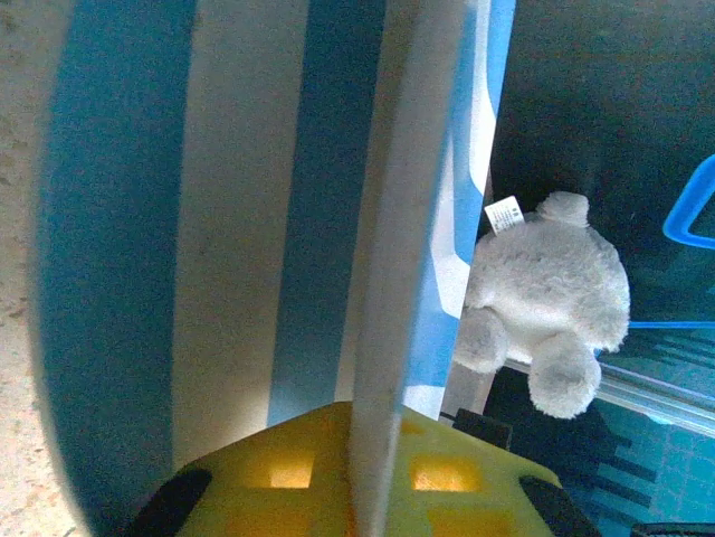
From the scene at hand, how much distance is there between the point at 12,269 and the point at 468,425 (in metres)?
0.40

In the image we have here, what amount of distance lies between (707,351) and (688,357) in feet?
0.15

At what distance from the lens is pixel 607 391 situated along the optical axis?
809mm

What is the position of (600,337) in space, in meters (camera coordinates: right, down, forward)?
(0.187, 0.053, 0.332)

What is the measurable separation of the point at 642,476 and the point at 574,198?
2.210 ft

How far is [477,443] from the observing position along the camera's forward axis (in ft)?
0.23

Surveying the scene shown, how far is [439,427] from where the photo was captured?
0.08 metres

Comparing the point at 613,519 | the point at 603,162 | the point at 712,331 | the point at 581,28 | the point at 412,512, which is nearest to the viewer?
the point at 412,512

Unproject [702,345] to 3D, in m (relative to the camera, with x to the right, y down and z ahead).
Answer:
(0.435, 0.097, 0.542)

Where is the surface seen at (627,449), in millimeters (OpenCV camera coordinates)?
(491, 329, 782)

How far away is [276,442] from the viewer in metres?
0.07

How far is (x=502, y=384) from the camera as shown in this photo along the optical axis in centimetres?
89.7

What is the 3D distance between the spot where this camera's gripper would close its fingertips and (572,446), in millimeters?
878

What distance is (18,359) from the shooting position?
0.08 m

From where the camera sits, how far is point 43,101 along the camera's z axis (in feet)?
0.24

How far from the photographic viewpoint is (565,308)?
34.0 centimetres

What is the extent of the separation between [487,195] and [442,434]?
1.155ft

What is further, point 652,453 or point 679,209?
point 652,453

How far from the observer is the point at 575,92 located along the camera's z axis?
0.27 meters

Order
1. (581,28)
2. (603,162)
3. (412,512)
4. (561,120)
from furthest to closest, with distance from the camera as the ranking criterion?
(603,162) → (561,120) → (581,28) → (412,512)

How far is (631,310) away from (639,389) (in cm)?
34.8

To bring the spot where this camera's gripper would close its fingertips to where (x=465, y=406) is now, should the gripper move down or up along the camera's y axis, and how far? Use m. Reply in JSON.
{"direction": "down", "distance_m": 0.154}

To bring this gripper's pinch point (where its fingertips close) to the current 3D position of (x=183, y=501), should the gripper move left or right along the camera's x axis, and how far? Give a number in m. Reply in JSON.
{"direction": "left", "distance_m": 0.024}

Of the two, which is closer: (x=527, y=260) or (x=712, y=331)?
(x=527, y=260)

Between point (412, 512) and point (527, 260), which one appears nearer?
point (412, 512)

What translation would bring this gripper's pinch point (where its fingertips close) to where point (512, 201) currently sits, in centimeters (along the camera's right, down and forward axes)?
(12.7, -8.9, 26.6)

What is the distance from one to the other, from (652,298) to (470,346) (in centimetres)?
26.3
